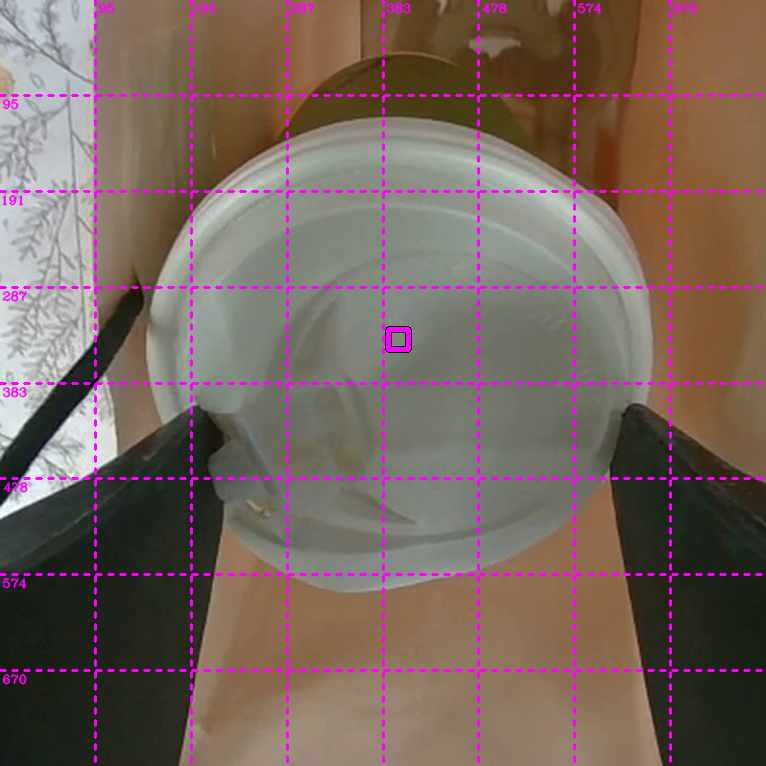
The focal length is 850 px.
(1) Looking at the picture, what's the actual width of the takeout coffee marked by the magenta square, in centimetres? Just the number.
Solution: 8.2
